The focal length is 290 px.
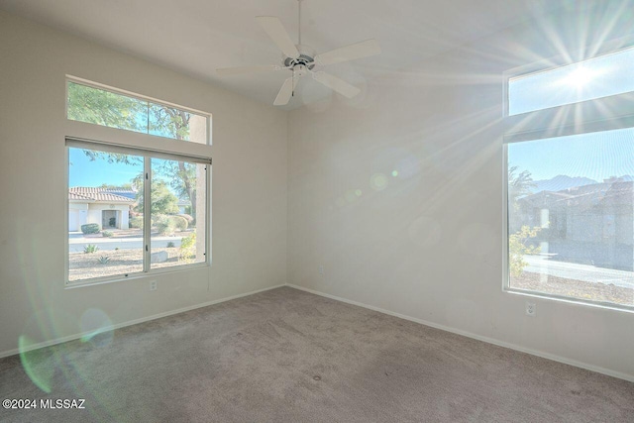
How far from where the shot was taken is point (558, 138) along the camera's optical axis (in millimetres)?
2584

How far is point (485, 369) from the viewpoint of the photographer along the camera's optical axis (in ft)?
7.85

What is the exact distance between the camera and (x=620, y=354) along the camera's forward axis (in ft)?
7.41

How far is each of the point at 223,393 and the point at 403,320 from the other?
2.21m

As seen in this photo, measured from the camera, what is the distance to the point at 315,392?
2082 mm

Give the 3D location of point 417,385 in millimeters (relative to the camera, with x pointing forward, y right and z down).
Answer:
(2170, 761, 1320)

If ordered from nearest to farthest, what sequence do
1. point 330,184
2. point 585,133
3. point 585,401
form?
1. point 585,401
2. point 585,133
3. point 330,184

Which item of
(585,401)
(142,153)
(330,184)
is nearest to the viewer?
(585,401)

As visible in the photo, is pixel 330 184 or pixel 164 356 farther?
pixel 330 184

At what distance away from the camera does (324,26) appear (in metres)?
2.72

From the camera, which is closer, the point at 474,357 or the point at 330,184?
the point at 474,357

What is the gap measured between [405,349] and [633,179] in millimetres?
2320

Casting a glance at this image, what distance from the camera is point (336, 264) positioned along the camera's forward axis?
4.29 m

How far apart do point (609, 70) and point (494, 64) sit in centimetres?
86

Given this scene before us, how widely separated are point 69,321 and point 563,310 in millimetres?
4671

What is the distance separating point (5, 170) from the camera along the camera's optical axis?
2.56 metres

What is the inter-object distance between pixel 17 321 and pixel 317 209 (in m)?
3.52

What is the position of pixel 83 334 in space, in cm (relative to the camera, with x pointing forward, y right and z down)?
(296, -241, 127)

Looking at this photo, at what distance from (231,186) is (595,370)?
4355mm

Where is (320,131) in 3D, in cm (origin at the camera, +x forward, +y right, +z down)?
(447, 5, -125)

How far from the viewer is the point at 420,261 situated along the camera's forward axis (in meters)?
3.38

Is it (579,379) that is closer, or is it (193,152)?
(579,379)

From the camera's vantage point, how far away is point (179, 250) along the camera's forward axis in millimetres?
3805
